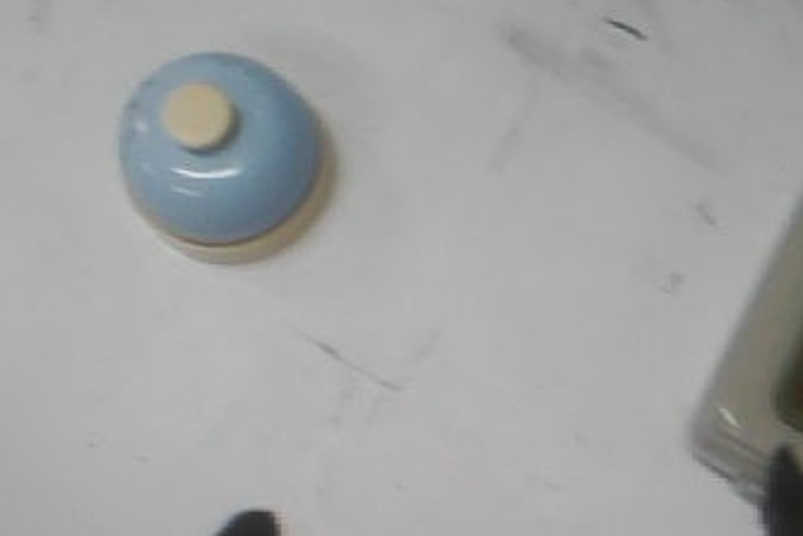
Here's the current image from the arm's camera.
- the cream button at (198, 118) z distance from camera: 0.332 m
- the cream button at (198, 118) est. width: 0.021 m
